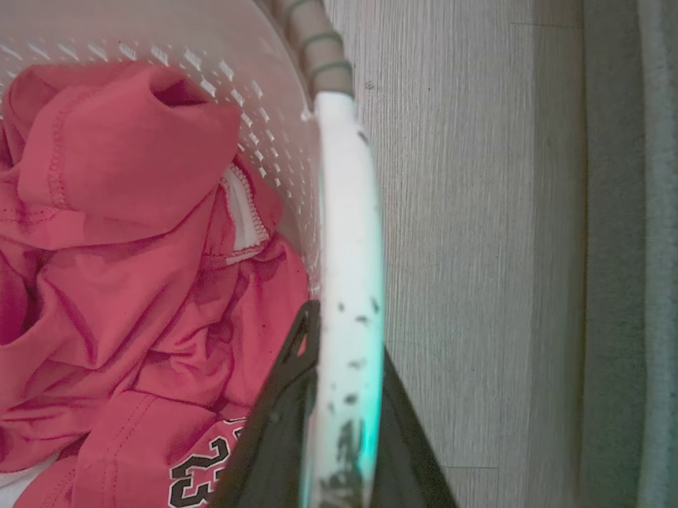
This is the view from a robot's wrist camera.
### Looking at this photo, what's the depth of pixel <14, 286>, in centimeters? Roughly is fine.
17 centimeters

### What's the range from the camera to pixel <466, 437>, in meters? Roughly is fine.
0.23 meters

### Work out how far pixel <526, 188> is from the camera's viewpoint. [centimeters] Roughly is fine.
24 centimeters

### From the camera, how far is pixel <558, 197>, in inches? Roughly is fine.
9 inches

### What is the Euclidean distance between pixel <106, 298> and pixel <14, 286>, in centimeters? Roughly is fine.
5 centimeters

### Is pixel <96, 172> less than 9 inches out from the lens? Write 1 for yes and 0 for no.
1

